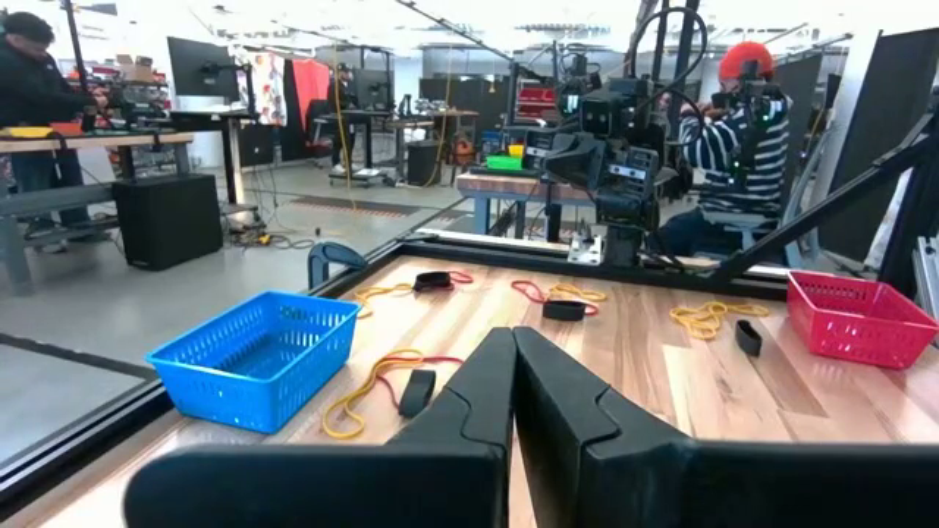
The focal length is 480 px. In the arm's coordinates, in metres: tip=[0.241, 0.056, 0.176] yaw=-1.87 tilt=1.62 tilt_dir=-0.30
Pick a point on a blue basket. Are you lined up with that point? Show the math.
Blue basket: at (245, 360)
Where the gripper would land, going straight down: below the image
Offset right in the image ≈ -0.224 m
Offset up in the image ≈ 0.308 m
Image right, in the arm's axes = (cos(yaw), sin(yaw)) = (cos(-1.87), sin(-1.87)) = (-0.295, -0.956)
Image up, in the arm's axes = (-sin(yaw), cos(yaw)) = (0.956, -0.295)
Move = offset right × image right + offset up × image up = -0.224 × (-0.295, -0.956) + 0.308 × (0.956, -0.295) = (0.361, 0.123) m
Goal = tip + move = (0.241, 0.056) + (0.361, 0.123) = (0.602, 0.179) m
Distance to move = √(0.361² + 0.123²) = 0.381 m
Lined up (within 0.02 m)? 0.381 ≥ 0.02, so no
